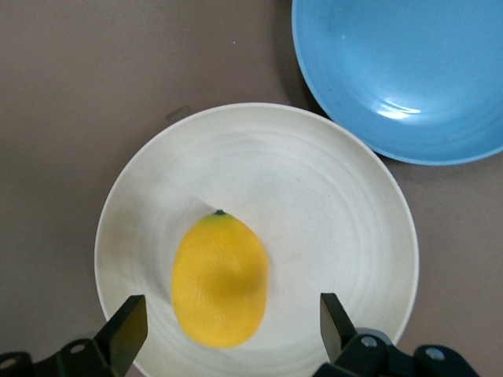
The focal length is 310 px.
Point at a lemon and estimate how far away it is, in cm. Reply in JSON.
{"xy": [221, 266], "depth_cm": 18.1}
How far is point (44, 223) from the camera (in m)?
0.248
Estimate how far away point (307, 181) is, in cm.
22.3
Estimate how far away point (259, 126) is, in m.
0.212
